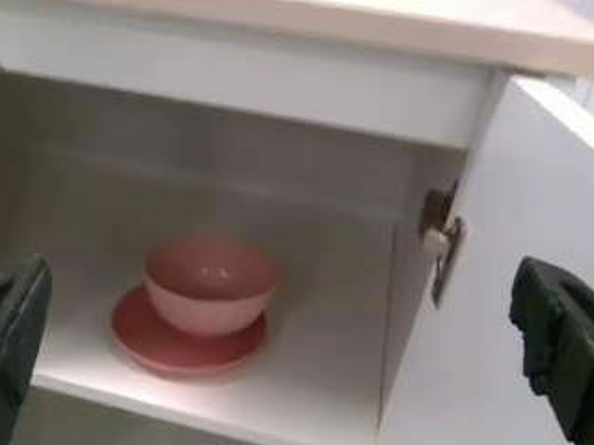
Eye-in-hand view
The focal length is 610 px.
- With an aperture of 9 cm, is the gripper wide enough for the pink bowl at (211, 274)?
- no
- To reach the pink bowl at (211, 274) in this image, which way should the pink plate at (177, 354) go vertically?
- up
